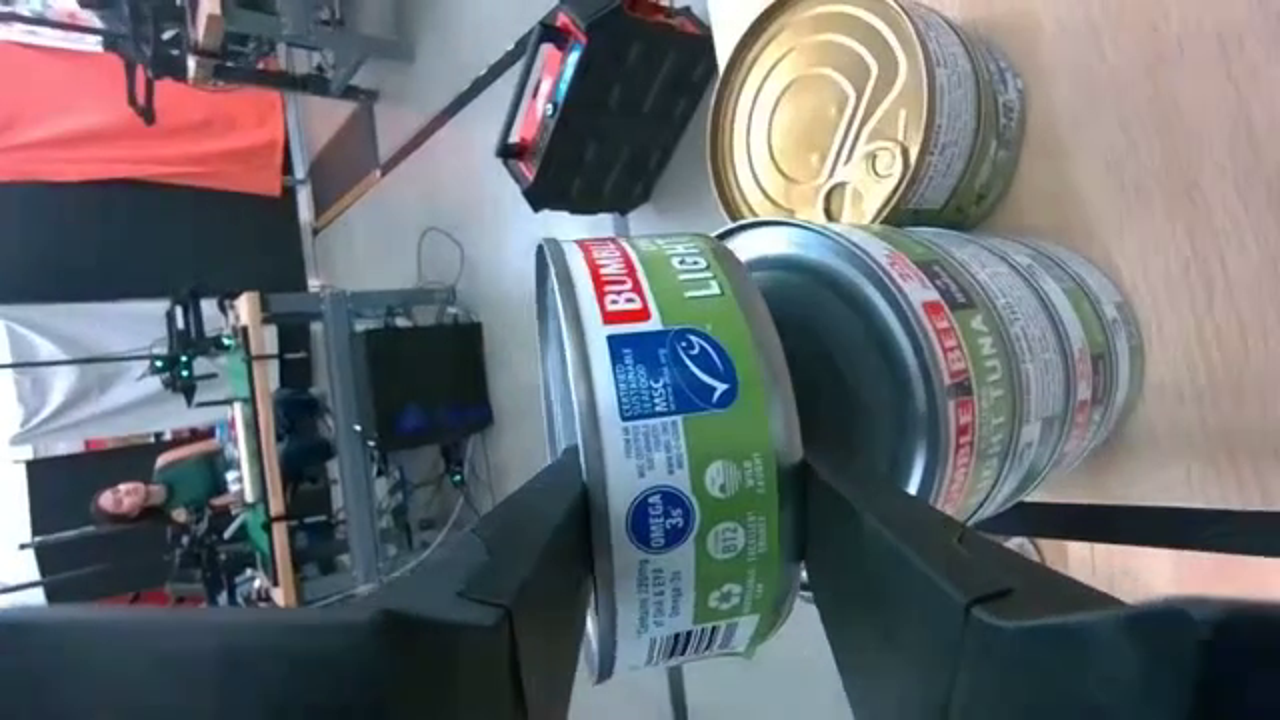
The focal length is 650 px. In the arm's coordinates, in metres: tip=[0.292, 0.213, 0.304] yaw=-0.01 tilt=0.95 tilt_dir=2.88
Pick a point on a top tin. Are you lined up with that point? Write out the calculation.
Top tin: pixel (825, 103)
Spot straight below the gripper: (1093, 382)
Offset right in the picture ≈ -0.056 m
Offset up in the picture ≈ 0.085 m
Picture right, in the arm's axes = (cos(yaw), sin(yaw)) = (cos(-0.01), sin(-0.01)) = (1.000, -0.010)
Picture up, in the arm's axes = (-sin(yaw), cos(yaw)) = (0.010, 1.000)
Move = offset right × picture right + offset up × picture up = -0.056 × (1.000, -0.010) + 0.085 × (0.010, 1.000) = (-0.055, 0.086) m
Goal = tip + move = (0.292, 0.213) + (-0.055, 0.086) = (0.237, 0.299) m
Length of the move = √((-0.055)² + 0.086²) = 0.102 m
Lined up (within 0.02 m)? 0.102 ≥ 0.02, so no
